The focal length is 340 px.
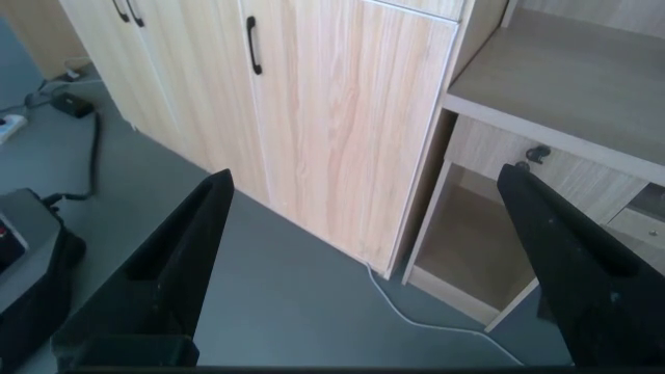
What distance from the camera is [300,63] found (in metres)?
0.644

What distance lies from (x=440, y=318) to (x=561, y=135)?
0.624 m

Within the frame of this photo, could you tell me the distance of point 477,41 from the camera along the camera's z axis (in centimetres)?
56.6

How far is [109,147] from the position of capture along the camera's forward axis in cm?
128.8

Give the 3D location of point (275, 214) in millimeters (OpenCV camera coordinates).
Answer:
(-175, 62, 1133)

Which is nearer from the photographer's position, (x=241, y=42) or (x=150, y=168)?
(x=241, y=42)

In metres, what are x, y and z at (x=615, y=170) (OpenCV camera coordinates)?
(0.404, -0.036, 0.478)

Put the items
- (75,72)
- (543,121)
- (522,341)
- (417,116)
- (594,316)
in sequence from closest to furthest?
(594,316) → (543,121) → (417,116) → (522,341) → (75,72)

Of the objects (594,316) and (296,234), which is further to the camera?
(296,234)

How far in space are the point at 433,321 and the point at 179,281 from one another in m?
0.959

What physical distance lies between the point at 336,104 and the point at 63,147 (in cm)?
118.7

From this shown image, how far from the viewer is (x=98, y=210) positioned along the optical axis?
3.675 feet

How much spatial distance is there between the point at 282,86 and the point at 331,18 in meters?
0.197

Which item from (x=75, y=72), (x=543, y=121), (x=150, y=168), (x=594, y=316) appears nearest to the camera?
(x=594, y=316)

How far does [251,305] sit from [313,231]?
10.57 inches

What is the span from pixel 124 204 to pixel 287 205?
570 mm

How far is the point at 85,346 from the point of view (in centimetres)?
6.6

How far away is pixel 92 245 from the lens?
41.09 inches

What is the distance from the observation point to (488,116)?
0.514 metres

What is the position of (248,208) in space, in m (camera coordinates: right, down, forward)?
(-0.267, 0.042, 1.145)

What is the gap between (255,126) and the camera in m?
0.849

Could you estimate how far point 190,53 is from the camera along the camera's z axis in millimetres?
807

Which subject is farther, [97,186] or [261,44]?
[97,186]
